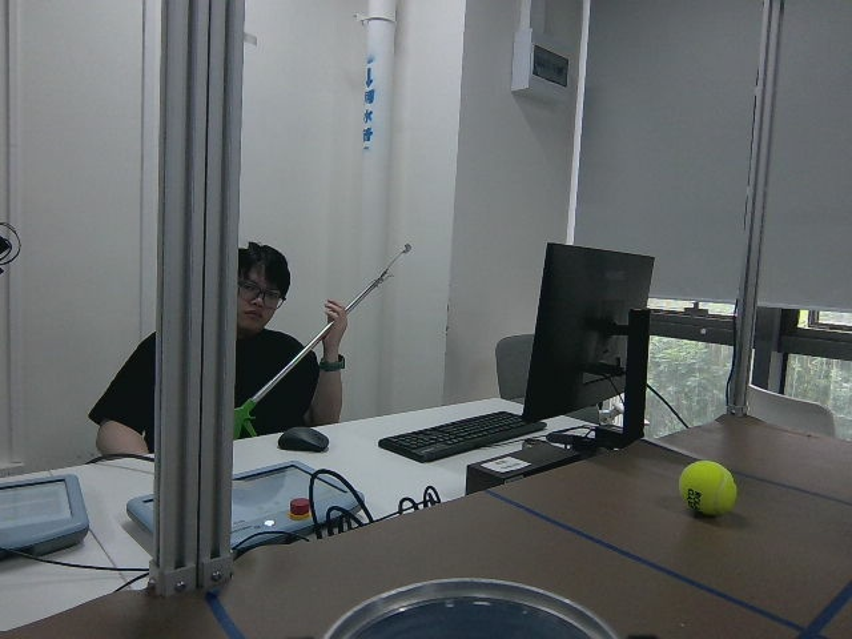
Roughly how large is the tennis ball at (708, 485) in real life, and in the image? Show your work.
Physical size ≈ 6.7 cm
Edge pixels: (708, 461), (708, 514)
Size in pixels = 514 − 461 = 53 px
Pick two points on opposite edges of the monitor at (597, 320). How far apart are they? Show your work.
Physical size ≈ 31.9 cm
Edge pixels: (585, 407), (607, 250)
Size in pixels = √((607 − 585)² + (407 − 250)²) = 159 px
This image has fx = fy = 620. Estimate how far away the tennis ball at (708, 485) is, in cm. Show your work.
Depth = focal length × physical size / size in pixels = 620 × 6.7 / 53 = 78.4 cm
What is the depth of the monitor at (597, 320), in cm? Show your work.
Depth = focal length × physical size / size in pixels = 620 × 31.9 / 159 = 124.4 cm
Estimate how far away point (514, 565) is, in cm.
63.5
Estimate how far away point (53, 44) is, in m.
2.104
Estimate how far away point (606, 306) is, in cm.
126.8
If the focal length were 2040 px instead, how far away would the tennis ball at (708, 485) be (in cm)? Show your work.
Depth = focal length × physical size / size in pixels = 2040 × 6.7 / 53 = 257.9 cm
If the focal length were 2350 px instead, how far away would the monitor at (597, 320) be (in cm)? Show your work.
Depth = focal length × physical size / size in pixels = 2350 × 31.9 / 159 = 471.5 cm
